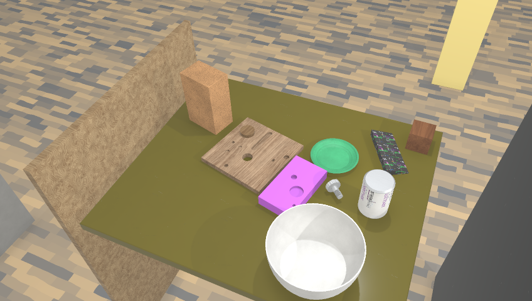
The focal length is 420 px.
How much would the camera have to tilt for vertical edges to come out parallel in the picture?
About 47 deg
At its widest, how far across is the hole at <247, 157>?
About 3 cm
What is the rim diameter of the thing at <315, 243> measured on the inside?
About 21 cm
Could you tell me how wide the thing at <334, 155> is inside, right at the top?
About 12 cm
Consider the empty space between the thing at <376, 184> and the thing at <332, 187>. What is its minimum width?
About 4 cm
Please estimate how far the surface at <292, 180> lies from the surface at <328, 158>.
About 15 cm
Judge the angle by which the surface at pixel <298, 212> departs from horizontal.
About 82 deg
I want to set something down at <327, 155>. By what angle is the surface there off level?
About 0 deg
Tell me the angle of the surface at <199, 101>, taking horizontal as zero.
About 90 deg
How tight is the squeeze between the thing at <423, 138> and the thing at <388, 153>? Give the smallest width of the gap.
About 2 cm
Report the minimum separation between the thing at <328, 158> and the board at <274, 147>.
About 3 cm
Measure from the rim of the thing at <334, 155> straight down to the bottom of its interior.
About 1 cm
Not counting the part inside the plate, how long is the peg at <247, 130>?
About 1 cm
